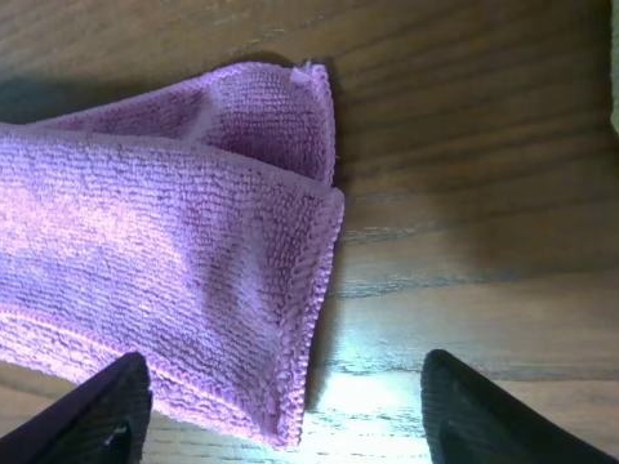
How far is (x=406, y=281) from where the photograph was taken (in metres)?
0.128

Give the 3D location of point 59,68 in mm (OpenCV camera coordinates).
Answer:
(-96, -63, 153)

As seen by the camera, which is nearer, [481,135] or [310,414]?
[481,135]

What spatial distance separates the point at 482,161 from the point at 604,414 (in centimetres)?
7.6

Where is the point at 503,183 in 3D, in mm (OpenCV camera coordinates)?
(52, -13, 116)

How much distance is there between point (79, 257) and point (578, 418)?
156 mm

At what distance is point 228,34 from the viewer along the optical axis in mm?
131

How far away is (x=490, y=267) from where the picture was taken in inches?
4.75

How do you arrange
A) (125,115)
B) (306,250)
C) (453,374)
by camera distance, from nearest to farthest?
(453,374)
(306,250)
(125,115)

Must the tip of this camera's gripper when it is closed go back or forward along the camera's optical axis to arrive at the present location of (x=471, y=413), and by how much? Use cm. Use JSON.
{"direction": "back", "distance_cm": 2.3}

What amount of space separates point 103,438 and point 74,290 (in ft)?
0.248

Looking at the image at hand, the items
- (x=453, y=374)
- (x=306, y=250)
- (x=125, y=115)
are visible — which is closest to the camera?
(x=453, y=374)

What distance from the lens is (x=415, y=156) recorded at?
0.398 feet

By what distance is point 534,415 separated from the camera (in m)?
0.069

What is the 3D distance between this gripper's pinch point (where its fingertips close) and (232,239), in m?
0.040

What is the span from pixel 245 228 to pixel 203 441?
3.91 inches

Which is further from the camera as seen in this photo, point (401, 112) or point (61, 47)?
point (61, 47)

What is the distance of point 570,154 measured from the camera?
110 mm

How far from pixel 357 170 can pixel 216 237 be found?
47 mm

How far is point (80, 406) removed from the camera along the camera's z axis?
66 millimetres

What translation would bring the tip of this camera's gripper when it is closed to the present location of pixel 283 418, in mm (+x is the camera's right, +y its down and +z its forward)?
(-1, 20, 27)

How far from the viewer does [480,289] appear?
0.122 m

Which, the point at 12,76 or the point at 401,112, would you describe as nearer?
the point at 401,112

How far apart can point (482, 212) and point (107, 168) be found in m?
0.106

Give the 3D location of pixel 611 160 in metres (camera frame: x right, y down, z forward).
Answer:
(0.075, -0.018, 0.108)

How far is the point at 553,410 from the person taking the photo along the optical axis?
12.2cm

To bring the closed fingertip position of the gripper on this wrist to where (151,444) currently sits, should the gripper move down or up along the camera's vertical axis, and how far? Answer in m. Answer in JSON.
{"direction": "down", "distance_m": 0.054}
